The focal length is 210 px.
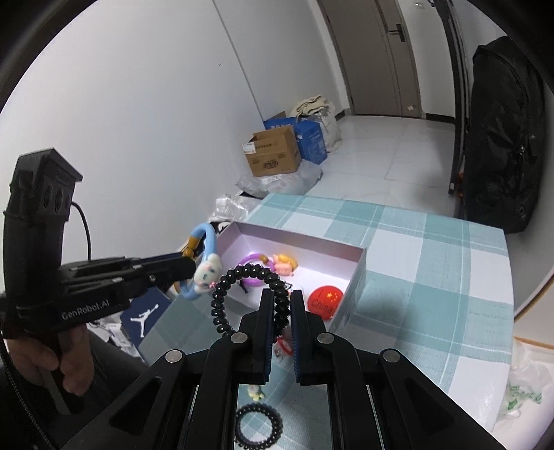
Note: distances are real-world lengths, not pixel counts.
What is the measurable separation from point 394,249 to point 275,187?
0.89 metres

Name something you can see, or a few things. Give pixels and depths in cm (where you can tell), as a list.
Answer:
- black coil hair tie [222,294]
- checked tablecloth [433,277]: 20.2 cm
- small pale charm [255,391]: 16.9 cm

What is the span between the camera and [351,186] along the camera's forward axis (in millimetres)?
1105

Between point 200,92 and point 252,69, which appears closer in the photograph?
point 200,92

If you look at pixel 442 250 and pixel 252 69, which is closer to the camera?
pixel 442 250

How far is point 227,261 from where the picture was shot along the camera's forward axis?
0.958ft

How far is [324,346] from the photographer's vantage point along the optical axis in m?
0.07

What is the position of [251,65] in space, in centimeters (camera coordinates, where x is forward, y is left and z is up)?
(100.9, 19.4, 111.0)

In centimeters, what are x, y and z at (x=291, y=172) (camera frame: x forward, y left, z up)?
(111.9, -4.8, 37.0)

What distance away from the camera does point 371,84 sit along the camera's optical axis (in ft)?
5.59

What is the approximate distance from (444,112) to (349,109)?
1.11 m

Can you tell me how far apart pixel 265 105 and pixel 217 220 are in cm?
82.8

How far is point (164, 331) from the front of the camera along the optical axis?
0.838ft

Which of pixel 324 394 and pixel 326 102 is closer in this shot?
pixel 324 394

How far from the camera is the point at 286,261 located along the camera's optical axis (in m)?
0.26

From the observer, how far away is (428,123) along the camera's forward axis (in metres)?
1.51

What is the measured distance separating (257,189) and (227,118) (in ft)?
1.49

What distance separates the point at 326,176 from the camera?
49.26 inches
